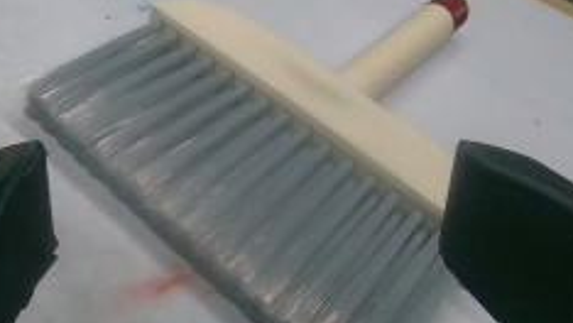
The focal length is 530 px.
Question: Tell me how far into the scene the spot at (344, 265) sits, measured from the camera. (in meters) Answer in JSON.
Answer: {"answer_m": 0.177}

Question: the spot at (177, 150) further from lens than the spot at (287, 47)
Answer in JSON.
Answer: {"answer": false}

Question: Please report the distance between the lens and the spot at (140, 143). (in meters) Answer in JSON.
Answer: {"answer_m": 0.184}

Question: What's the distance between the spot at (351, 3) and the spot at (177, 150)? (in meters) Answer in JSON.
Answer: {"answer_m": 0.181}

Question: At what distance from the camera does the spot at (351, 3) appear? (in meters) Answer in JSON.
Answer: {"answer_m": 0.324}

Question: At what distance from the camera does the spot at (3, 160) appear? (in meters) Answer in JSON.
Answer: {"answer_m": 0.082}

Question: How far is the spot at (537, 223) from where the picture was taken? (in meters) Answer in JSON.
Answer: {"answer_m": 0.084}

Question: Work out how far the spot at (140, 143) is from the spot at (537, 223). (in meters) Answer in JSON.
Answer: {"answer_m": 0.134}

